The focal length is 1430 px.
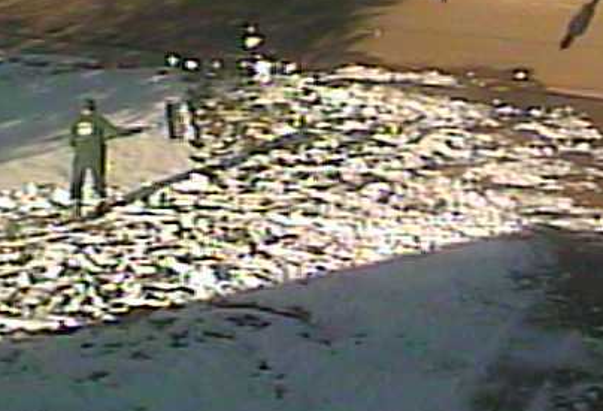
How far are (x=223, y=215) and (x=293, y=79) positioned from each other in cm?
433

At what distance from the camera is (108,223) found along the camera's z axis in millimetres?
11920

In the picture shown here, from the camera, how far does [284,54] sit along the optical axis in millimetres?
17160

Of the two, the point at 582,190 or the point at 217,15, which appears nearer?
the point at 582,190

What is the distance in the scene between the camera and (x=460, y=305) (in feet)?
33.3

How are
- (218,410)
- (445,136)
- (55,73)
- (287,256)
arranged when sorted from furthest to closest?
(55,73) → (445,136) → (287,256) → (218,410)

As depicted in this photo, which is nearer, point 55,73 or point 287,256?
point 287,256

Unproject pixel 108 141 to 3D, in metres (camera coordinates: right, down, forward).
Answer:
(-1.84, -0.61, 13.63)

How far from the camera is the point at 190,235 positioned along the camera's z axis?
38.1ft

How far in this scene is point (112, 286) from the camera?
10607mm

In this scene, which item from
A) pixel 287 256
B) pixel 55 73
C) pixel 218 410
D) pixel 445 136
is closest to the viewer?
pixel 218 410

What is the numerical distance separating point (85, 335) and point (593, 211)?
4544 millimetres

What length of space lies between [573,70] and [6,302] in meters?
8.07

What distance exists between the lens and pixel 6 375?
922 cm

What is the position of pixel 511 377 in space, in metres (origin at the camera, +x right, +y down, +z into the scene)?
(1.34, 1.10, 9.08)

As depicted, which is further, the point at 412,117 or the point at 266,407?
the point at 412,117

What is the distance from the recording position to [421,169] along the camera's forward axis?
512 inches

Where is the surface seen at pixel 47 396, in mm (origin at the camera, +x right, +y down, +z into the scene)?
(-1588, 1192, 8886)

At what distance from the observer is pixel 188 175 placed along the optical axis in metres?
13.0

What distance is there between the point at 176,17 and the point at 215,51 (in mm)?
2147

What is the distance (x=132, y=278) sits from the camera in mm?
10748

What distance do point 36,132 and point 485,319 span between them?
601cm

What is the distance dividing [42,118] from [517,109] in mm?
4896
